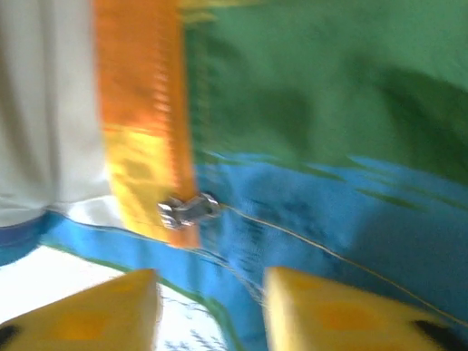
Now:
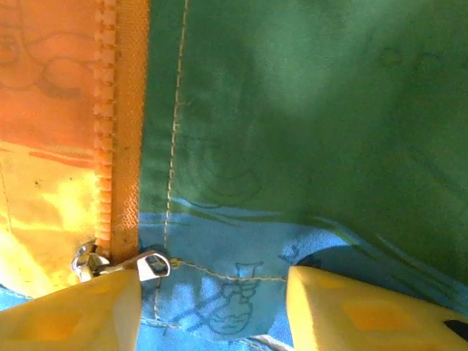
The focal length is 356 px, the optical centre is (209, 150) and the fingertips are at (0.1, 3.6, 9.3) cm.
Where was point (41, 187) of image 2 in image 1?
[139, 152]
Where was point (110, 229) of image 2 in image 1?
[179, 179]
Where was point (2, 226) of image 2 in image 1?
[122, 181]
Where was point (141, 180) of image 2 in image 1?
[189, 141]
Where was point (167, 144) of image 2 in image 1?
[201, 115]
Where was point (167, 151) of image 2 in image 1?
[201, 120]
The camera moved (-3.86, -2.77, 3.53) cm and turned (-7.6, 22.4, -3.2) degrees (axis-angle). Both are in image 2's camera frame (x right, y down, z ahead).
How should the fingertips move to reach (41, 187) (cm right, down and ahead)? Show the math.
In image 1: (139, 152)
Lens distortion: small
With the camera's turn undone = (139, 152) rotated by (7.6, -22.4, 3.2) degrees = (-27, 91)
Parallax in y = 91 - 187 = -96 px
Pixels from centre = 91 - 150 = -59 px
Depth = (focal length * move down - pixels from centre * move ahead) / parallax = (356 * (-2.77) - (-59) * 3.53) / (-96) = (-986.12 - (-208.27)) / (-96) = -777.85 / (-96) = 8.1 cm
Right of the camera = (x - centre x) * depth / focal length = (41 - 209) * 8.1 / 356 = -3.8 cm
Down from the camera = (y - centre y) * depth / focal length = (187 - 150) * 8.1 / 356 = 0.8 cm
From the fingertips = (right, down, depth) - fingertips = (-3.8, 0.8, 8.1) - (0.1, 3.6, 9.3) = (-3.9, -2.8, -1.2) cm
Between the fingers? no
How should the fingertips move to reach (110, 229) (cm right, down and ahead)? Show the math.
In image 1: (179, 179)
Lens distortion: small
With the camera's turn undone = (179, 179) rotated by (7.6, -22.4, 3.2) degrees = (26, 126)
Parallax in y = 126 - 229 = -103 px
Pixels from centre = 126 - 150 = -24 px
Depth = (focal length * move down - pixels from centre * move ahead) / parallax = (356 * (-2.77) - (-24) * 3.53) / (-103) = (-986.12 - (-84.72)) / (-103) = -901.4 / (-103) = 8.8 cm
Right of the camera = (x - centre x) * depth / focal length = (110 - 209) * 8.8 / 356 = -2.4 cm
Down from the camera = (y - centre y) * depth / focal length = (229 - 150) * 8.8 / 356 = 2.0 cm
From the fingertips = (right, down, depth) - fingertips = (-2.4, 2.0, 8.8) - (0.1, 3.6, 9.3) = (-2.5, -1.6, -0.5) cm
Between the fingers? maybe
